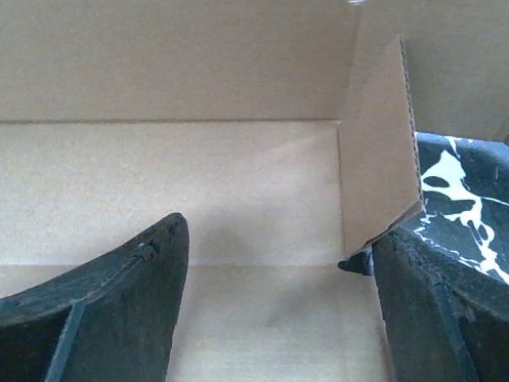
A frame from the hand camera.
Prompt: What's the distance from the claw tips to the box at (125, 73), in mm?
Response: about 76 millimeters

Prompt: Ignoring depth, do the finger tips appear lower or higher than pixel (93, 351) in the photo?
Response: higher

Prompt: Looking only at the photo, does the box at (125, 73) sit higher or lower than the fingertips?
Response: higher

